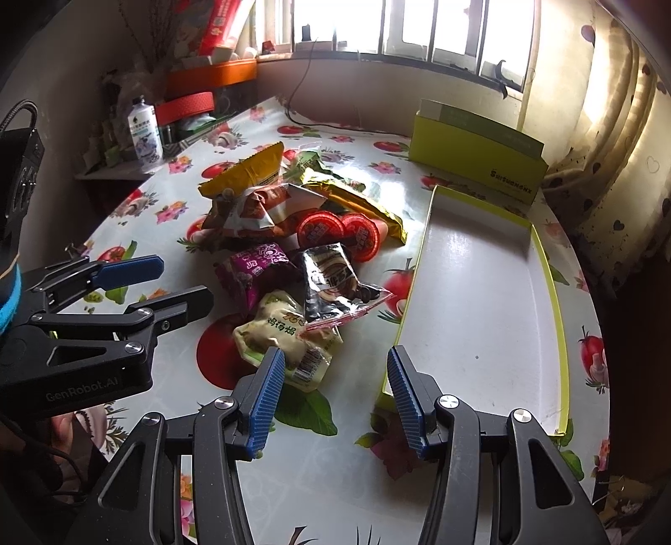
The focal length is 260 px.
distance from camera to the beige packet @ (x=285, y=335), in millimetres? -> roughly 177 mm
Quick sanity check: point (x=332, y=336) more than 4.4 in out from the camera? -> yes
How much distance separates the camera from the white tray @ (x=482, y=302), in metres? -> roughly 0.224 m
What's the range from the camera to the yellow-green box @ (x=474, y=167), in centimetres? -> roughly 40.2 cm
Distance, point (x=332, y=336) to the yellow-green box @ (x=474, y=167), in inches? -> roughly 17.0 in
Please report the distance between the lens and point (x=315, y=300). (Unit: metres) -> roughly 0.194 m
